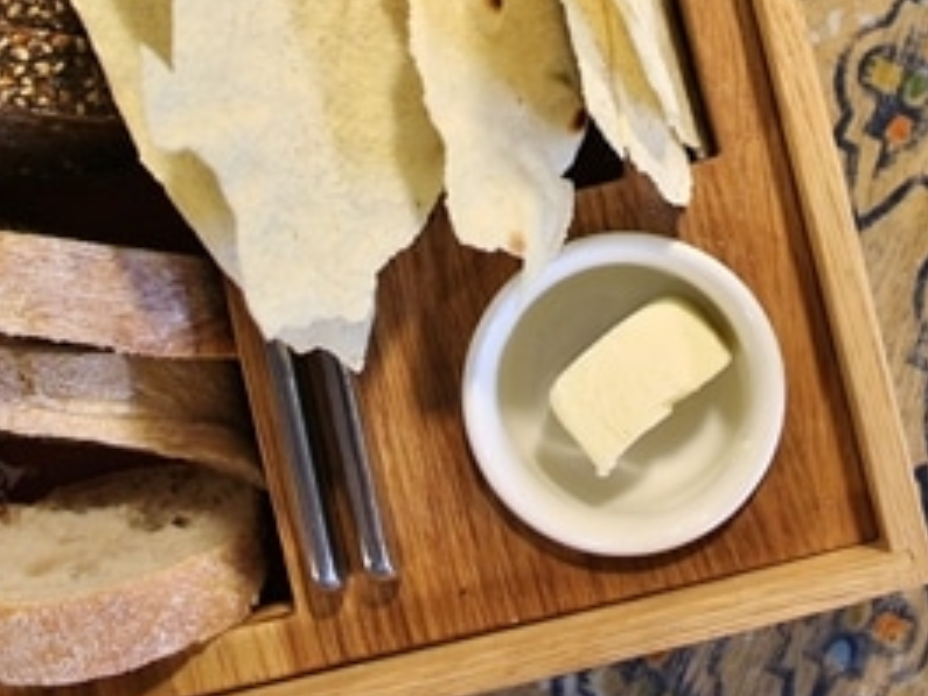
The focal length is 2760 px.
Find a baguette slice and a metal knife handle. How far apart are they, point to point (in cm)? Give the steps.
Baguette slice: pixel (8, 278), depth ≈ 56.8 cm
Metal knife handle: pixel (302, 473), depth ≈ 58.9 cm
Difference in the image plane ≈ 7.3 cm
Depth difference = 58.9 − 56.8 = 2.1 cm
Total distance = √(difference in the image plane² + depth difference²) = √(7.3² + 2.1²) = 7.6 cm
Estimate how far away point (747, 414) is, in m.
0.592
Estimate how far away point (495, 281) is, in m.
0.597
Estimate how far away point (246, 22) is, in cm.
55.3
